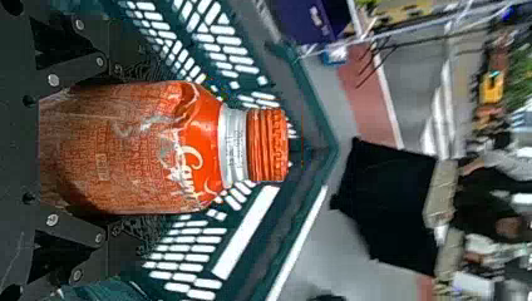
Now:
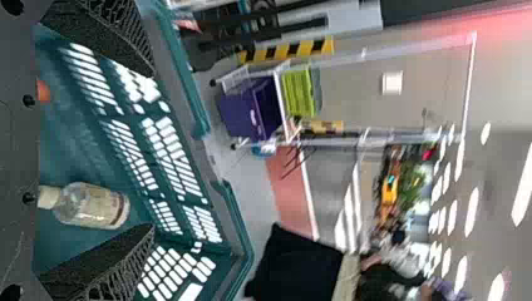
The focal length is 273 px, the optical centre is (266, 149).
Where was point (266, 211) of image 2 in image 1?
[344, 123]
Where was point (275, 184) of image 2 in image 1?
[350, 95]
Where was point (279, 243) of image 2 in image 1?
[361, 157]
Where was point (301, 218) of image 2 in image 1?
[382, 130]
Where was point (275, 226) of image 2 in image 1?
[355, 139]
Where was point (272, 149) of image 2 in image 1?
[343, 55]
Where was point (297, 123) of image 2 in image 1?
[371, 13]
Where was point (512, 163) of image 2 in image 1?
out of view
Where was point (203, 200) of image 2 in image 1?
[261, 78]
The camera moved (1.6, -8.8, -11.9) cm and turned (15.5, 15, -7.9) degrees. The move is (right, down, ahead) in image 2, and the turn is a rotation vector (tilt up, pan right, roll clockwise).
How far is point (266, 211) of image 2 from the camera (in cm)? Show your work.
Same point in image 1: (344, 123)
Lens distortion: small
With the camera's turn undone = (344, 123) rotated by (-15.5, -15, 7.9) degrees = (269, 203)
Parallax in y = 203 - 211 = -8 px, too small to triangulate
Depth: about 284.3 cm
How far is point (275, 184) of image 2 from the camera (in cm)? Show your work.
Same point in image 1: (350, 95)
Lens distortion: small
With the camera's turn undone = (350, 95) rotated by (-15.5, -15, 7.9) degrees = (277, 177)
Parallax in y = 177 - 184 = -7 px, too small to triangulate
Depth: about 303.6 cm
